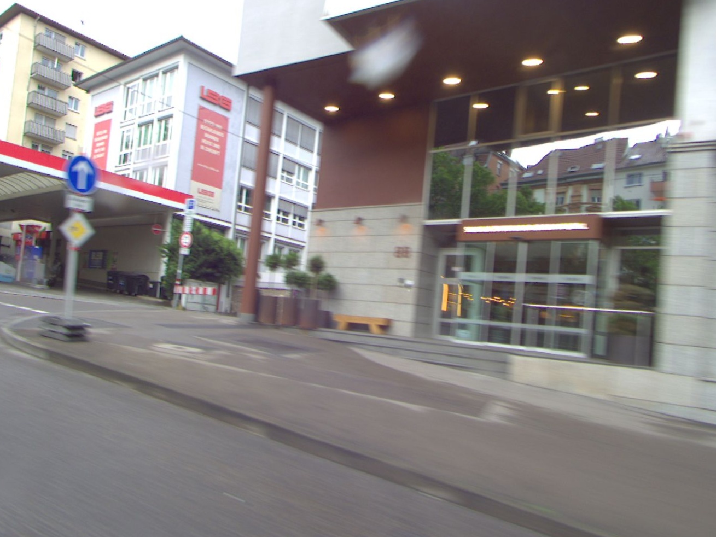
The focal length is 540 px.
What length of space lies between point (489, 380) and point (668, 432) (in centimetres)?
309

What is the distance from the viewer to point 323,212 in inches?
681

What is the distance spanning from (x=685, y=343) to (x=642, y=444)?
3.21 m

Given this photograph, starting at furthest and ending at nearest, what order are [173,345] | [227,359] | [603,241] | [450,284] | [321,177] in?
1. [321,177]
2. [450,284]
3. [603,241]
4. [173,345]
5. [227,359]

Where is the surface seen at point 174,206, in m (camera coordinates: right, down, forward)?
(-10.90, -3.53, 31.44)

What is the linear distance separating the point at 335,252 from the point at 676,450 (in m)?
11.3

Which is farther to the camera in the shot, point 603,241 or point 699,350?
point 603,241

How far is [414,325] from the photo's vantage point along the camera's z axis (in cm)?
1497

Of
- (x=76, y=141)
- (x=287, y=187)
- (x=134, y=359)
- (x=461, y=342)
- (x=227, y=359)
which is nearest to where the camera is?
(x=134, y=359)

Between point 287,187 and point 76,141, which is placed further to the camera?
point 76,141

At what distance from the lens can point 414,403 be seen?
7.21 metres

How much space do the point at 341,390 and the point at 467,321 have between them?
701 cm

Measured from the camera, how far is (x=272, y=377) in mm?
7484

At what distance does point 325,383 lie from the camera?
7714 millimetres

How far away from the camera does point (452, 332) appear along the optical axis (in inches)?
659

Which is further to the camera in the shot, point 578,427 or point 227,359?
point 227,359

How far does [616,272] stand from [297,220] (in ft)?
110

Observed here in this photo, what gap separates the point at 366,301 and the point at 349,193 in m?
3.34

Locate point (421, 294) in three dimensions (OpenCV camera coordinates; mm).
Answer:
(1748, 702, 15179)

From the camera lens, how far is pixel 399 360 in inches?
437

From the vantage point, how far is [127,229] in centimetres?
3683

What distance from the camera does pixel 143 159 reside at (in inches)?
1462

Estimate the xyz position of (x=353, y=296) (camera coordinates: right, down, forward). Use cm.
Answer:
(-14, 81, 1615)
